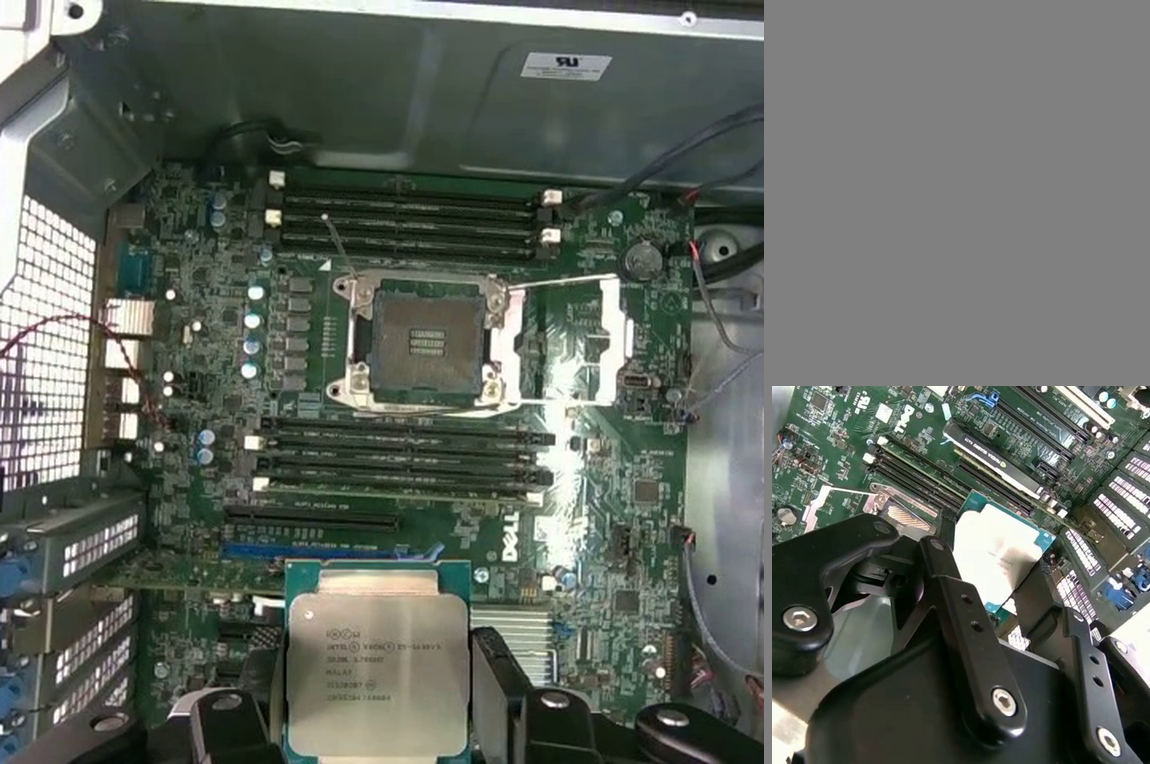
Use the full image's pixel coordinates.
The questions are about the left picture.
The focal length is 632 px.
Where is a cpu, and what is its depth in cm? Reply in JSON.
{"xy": [376, 675], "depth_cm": 14.2}
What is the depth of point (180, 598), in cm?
32.8
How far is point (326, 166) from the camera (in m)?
0.340
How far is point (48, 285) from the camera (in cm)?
25.5
